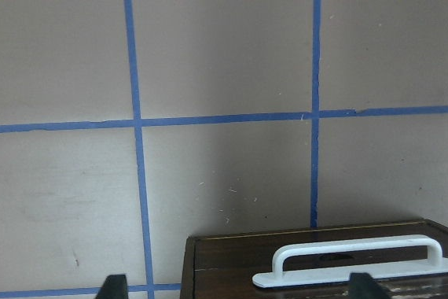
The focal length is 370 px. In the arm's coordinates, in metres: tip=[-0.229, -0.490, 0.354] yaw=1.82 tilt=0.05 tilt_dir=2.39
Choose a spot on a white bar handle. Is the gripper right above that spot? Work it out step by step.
White bar handle: pixel (435, 263)
Where the gripper would land: (215, 170)
Offset right in the image: about 0.210 m
Offset up in the image: about -0.074 m
Image right, in the arm's axes = (cos(yaw), sin(yaw)) = (cos(1.82), sin(1.82)) = (-0.247, 0.969)
Image up, in the arm's axes = (-sin(yaw), cos(yaw)) = (-0.969, -0.247)
Move = offset right * image right + offset up * image up = 0.210 * (-0.247, 0.969) + (-0.074) * (-0.969, -0.247) = (0.020, 0.222) m
Goal = tip + move = (-0.229, -0.490) + (0.020, 0.222) = (-0.209, -0.268) m
Length of the move = sqrt(0.020^2 + 0.222^2) = 0.223 m
Lined up (within 0.02 m)? 0.223 >= 0.02, so no
